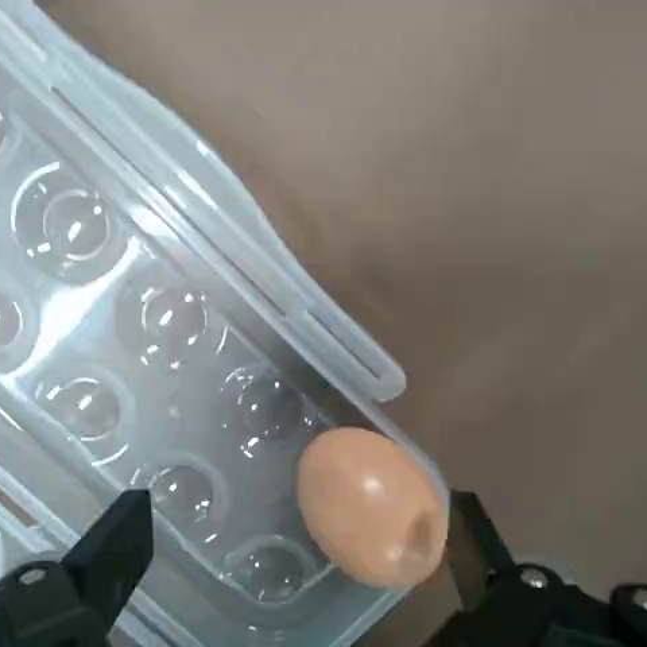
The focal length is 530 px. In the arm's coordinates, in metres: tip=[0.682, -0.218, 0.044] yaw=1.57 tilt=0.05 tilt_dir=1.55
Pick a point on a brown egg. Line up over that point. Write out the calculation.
Brown egg: pixel (370, 504)
Spot straight below the gripper: (303, 489)
Gap right in the image ≈ 0.020 m
Gap up in the image ≈ 0.000 m
Image right, in the arm's axes = (cos(yaw), sin(yaw)) = (cos(1.57), sin(1.57)) = (0.001, 1.000)
Image up, in the arm's axes = (-sin(yaw), cos(yaw)) = (-1.000, 0.001)
Move = gap right · image right + gap up · image up = 0.020 · (0.001, 1.000) + 0.000 · (-1.000, 0.001) = (0.000, 0.020) m
Target = tip + move = (0.682, -0.218) + (0.000, 0.020) = (0.682, -0.198) m
Distance to move = √(0.000² + 0.020²) = 0.02000 m
Lined up already (within 0.02 m)? 0.02000 ≥ 0.02, so no
